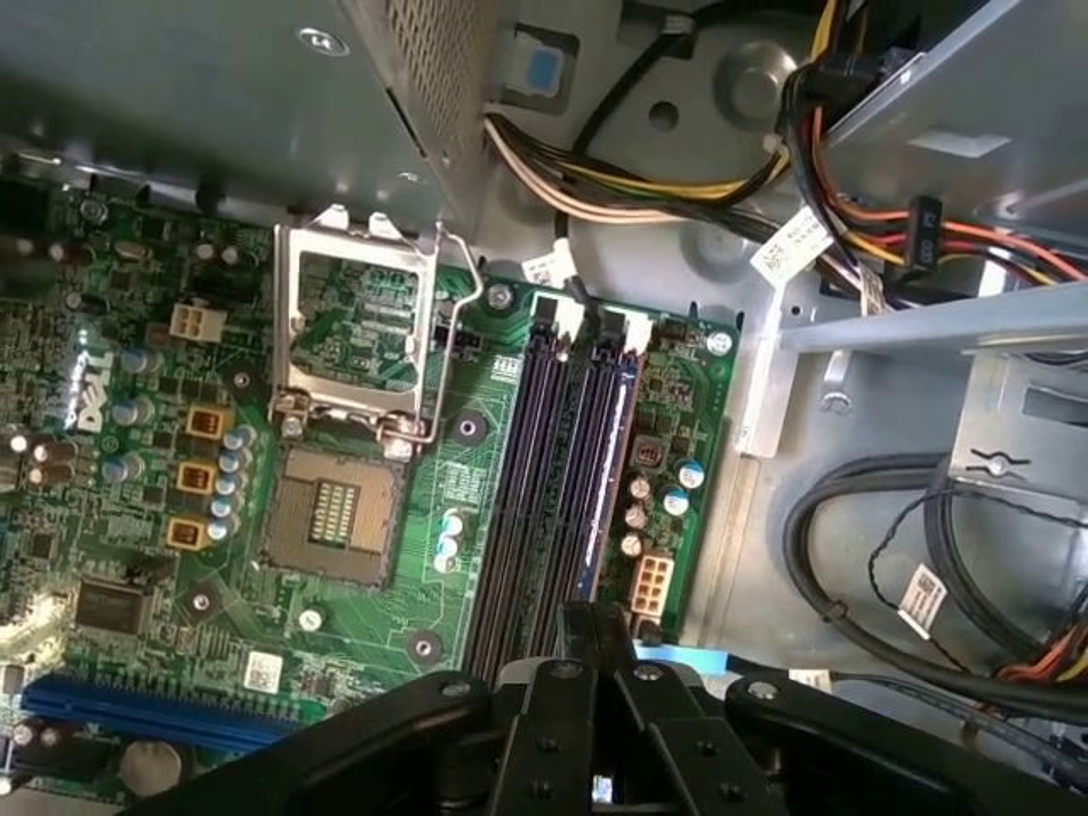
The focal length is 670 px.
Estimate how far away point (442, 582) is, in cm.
22.2
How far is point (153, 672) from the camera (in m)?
0.223
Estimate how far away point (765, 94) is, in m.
0.223
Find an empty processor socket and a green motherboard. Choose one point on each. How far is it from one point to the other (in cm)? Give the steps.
Empty processor socket: at (334, 510), depth ≈ 21.9 cm
Green motherboard: at (153, 425), depth ≈ 21.7 cm
Gap in the image plane ≈ 6.5 cm
Depth gap = 21.9 - 21.7 = 0.2 cm
Straight-line distance = sqrt(gap in the image plane^2 + depth gap^2) = sqrt(6.5^2 + 0.2^2) = 6.5 cm
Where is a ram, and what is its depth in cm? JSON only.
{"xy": [609, 461], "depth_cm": 19.3}
